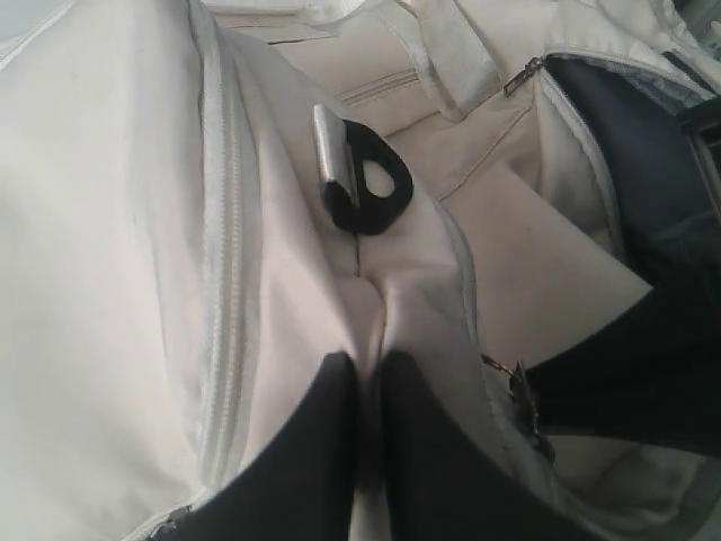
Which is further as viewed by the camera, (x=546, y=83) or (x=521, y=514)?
(x=546, y=83)

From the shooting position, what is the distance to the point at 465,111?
429 mm

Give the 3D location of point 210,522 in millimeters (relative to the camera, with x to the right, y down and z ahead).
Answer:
(-16, 30, 62)

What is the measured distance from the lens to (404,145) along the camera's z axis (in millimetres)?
422

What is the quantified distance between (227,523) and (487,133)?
38.9 centimetres

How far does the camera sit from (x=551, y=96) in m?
0.384

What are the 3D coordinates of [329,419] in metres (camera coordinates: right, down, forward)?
(-0.004, 0.027, 0.086)

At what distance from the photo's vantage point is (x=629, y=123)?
0.356 meters

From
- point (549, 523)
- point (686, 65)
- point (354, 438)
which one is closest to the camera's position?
point (549, 523)

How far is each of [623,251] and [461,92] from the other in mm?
164

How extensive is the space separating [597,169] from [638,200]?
32 mm

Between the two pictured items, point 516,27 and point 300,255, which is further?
point 516,27

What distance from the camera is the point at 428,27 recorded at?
1.465ft

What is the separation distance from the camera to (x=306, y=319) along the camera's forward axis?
11.2 cm

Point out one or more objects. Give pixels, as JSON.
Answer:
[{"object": "black clip", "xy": [366, 182]}, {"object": "side-pocket zip", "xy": [220, 283]}]

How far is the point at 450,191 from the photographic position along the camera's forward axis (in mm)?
397

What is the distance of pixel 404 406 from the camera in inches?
3.49
